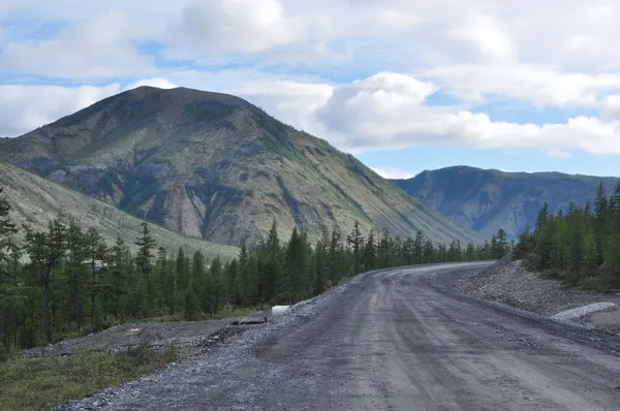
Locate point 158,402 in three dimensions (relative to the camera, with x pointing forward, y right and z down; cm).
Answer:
(1018, -294, 382)

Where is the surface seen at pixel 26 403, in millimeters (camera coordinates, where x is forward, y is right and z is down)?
(13445, -7272, 5073)

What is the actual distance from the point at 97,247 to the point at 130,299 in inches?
339

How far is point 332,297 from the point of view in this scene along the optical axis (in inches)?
1475

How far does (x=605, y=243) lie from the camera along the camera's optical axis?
39.2 metres

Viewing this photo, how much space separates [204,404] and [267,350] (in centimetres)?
641

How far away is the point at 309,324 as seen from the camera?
2269 centimetres

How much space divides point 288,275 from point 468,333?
59234 mm

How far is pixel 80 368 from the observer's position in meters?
18.2

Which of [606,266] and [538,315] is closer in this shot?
[538,315]

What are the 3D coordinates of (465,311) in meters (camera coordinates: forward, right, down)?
(26.91, 7.98, 5.43)

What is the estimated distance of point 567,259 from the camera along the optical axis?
4009 cm

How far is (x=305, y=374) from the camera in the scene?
12.6 metres

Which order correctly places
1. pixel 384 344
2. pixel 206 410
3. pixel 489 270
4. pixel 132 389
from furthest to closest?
pixel 489 270
pixel 384 344
pixel 132 389
pixel 206 410

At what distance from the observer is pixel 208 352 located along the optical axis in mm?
16828

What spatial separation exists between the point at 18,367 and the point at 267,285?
57.8 m

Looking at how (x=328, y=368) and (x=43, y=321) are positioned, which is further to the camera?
(x=43, y=321)

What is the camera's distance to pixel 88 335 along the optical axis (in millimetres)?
57094

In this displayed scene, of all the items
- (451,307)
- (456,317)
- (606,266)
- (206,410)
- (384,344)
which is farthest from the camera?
(606,266)

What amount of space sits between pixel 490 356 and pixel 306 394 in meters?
6.44

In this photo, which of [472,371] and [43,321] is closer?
[472,371]

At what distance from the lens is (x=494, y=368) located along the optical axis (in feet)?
42.7

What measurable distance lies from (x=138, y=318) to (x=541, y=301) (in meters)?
52.3
